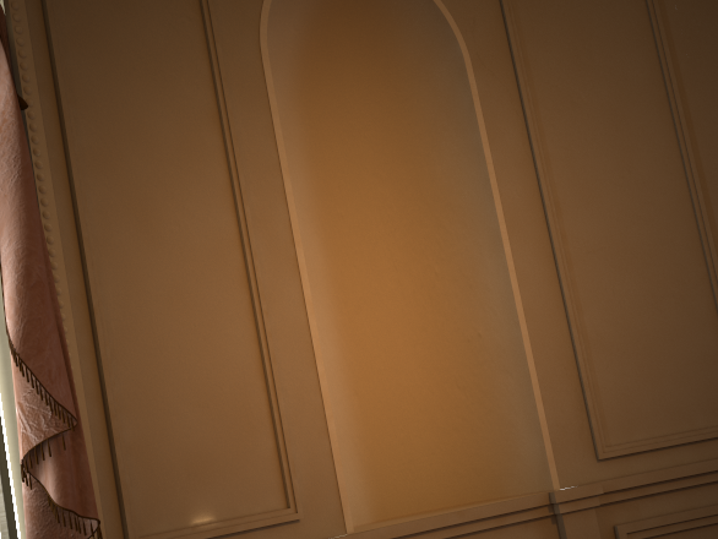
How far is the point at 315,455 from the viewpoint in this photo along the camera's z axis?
3.74m

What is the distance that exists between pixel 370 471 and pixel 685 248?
5.31 feet

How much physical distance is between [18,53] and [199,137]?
27.4 inches

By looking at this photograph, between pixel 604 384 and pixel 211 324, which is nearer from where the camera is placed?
pixel 211 324

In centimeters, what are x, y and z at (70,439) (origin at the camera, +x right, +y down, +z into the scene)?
(-81, 48, 302)

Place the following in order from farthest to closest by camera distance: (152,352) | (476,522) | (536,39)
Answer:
(536,39), (476,522), (152,352)

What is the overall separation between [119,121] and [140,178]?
193 millimetres

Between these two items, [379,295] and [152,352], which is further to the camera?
[379,295]

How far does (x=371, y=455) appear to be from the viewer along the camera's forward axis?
4408mm

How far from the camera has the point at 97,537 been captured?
9.77 feet

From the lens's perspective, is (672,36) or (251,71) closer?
(251,71)

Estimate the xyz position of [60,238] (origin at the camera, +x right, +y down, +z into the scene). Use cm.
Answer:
(-89, -9, 325)

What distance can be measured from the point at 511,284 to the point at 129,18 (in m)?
1.77

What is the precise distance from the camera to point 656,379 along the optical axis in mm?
4435

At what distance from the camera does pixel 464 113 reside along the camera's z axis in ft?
15.0

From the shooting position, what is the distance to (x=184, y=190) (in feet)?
12.1

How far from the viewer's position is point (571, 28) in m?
4.72

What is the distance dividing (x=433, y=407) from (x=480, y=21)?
162 centimetres

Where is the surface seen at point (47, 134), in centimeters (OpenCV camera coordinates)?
(-95, -41, 332)

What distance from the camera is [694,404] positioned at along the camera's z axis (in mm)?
4442

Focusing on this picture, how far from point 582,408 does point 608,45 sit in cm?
158

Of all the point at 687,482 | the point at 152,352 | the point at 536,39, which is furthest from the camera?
the point at 536,39

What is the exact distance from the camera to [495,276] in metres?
4.44
